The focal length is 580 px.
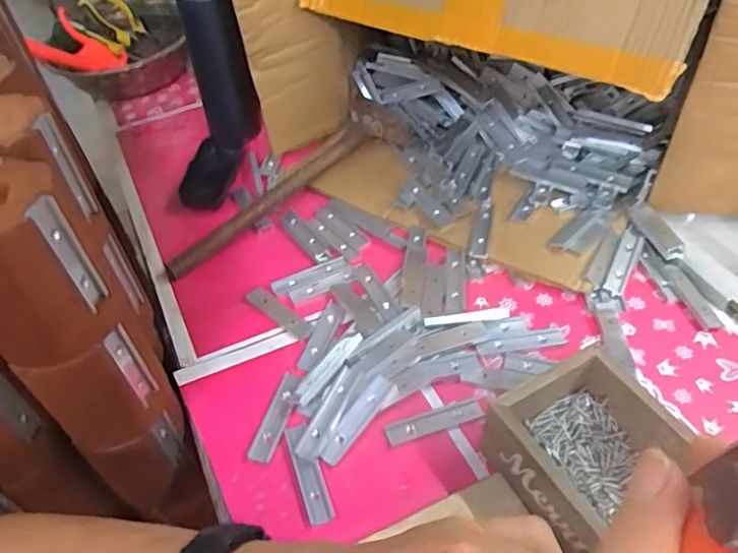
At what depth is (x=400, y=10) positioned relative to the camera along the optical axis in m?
0.568

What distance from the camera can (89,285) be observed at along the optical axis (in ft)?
1.157

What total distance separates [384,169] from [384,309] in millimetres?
235

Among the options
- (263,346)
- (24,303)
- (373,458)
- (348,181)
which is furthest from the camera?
(348,181)

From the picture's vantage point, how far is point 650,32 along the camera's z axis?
0.459 meters

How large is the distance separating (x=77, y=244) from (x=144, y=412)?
0.143 metres

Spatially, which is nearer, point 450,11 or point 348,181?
point 450,11

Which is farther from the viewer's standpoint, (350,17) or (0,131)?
(350,17)

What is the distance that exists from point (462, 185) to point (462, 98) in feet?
0.476

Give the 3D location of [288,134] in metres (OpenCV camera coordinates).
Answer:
(-0.096, -0.169, 0.693)

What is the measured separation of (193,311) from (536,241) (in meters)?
0.346

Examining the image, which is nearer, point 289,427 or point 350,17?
point 289,427

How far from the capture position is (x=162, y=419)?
1.463 feet

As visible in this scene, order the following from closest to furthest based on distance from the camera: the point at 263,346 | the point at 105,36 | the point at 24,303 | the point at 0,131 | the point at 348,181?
the point at 24,303, the point at 0,131, the point at 263,346, the point at 348,181, the point at 105,36

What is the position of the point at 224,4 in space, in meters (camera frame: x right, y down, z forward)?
(-0.154, -0.289, 0.618)

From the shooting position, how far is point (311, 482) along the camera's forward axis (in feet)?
1.402

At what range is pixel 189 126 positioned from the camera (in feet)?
2.564

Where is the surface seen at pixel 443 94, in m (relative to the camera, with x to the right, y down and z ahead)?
(0.092, -0.224, 0.713)

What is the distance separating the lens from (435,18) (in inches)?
21.49

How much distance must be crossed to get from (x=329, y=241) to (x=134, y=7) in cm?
60.7

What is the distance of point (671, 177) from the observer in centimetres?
57.2

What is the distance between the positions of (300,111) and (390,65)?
0.501 ft

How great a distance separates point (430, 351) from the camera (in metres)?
0.495
